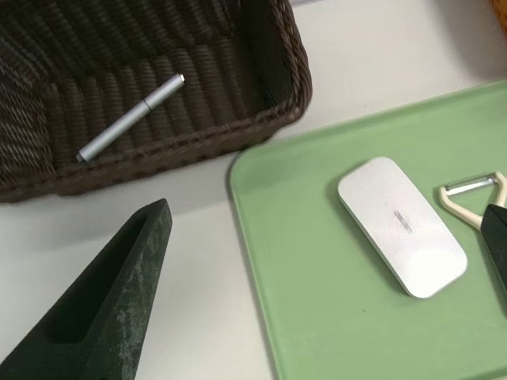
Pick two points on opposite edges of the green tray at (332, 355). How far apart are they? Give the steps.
True size ≈ 27.4 cm
Opposite edges: (427, 100), (505, 378)
Apparent size = sqrt((505 - 427)^2 + (378 - 100)^2) = 289 px
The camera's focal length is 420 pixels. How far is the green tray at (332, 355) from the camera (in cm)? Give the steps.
Distance = focal length * true size / apparent size = 420 * 27.4 / 289 = 39.8 cm
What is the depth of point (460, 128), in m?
0.424
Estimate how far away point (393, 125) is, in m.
0.429
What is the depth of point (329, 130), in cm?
42.5
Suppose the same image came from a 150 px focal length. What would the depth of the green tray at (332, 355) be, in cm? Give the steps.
Distance = focal length * true size / apparent size = 150 * 27.4 / 289 = 14.2 cm
